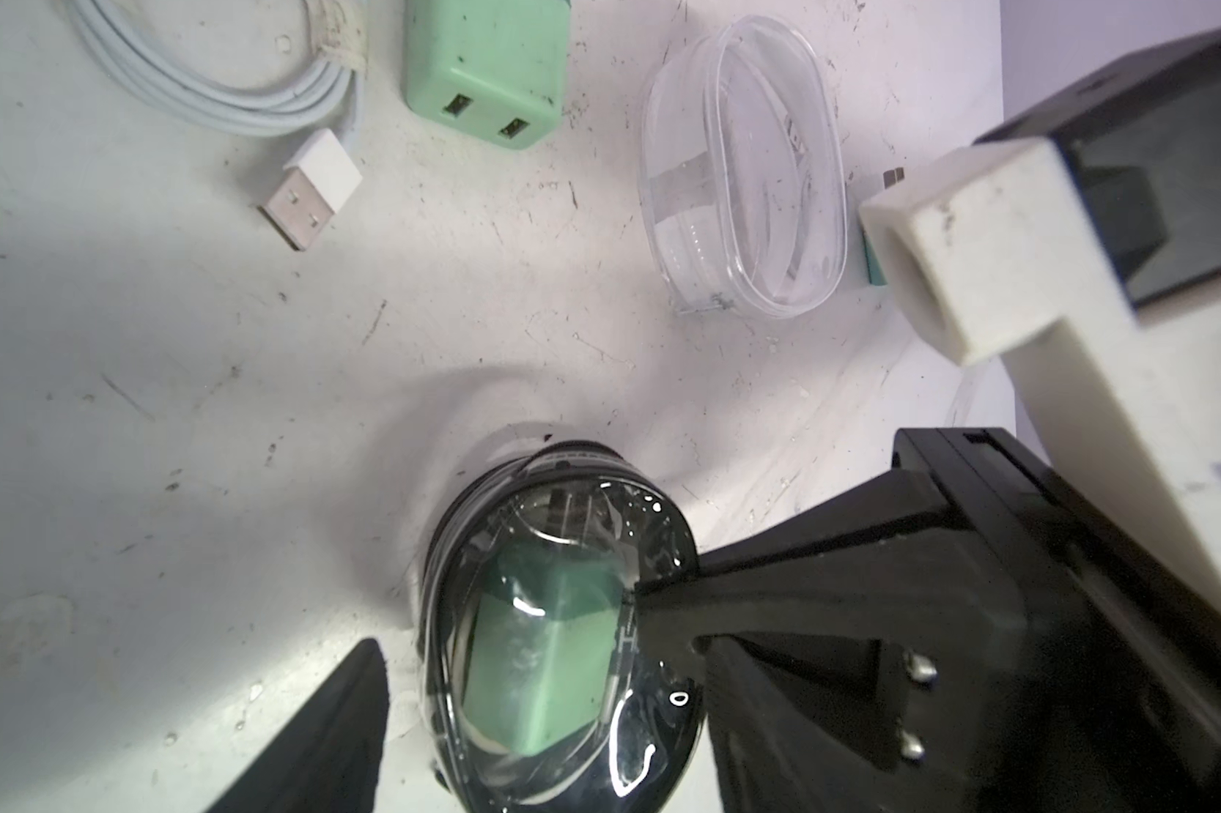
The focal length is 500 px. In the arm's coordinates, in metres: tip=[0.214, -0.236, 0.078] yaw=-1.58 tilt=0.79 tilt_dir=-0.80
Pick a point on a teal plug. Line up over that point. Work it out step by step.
Teal plug: pixel (489, 4)
Spot straight below the gripper: (484, 619)
Gap right in the image ~ 0.001 m
Gap up in the image ~ 0.143 m
Image right, in the arm's axes = (cos(yaw), sin(yaw)) = (cos(-1.58), sin(-1.58)) = (-0.009, -1.000)
Image up, in the arm's axes = (-sin(yaw), cos(yaw)) = (1.000, -0.009)
Move = gap right * image right + gap up * image up = 0.001 * (-0.009, -1.000) + 0.143 * (1.000, -0.009) = (0.143, -0.002) m
Goal = tip + move = (0.214, -0.236) + (0.143, -0.002) = (0.357, -0.238) m
Length of the move = sqrt(0.143**2 + (-0.002)**2) = 0.143 m
Lined up before moving (within 0.02 m)? 0.143 >= 0.02, so no
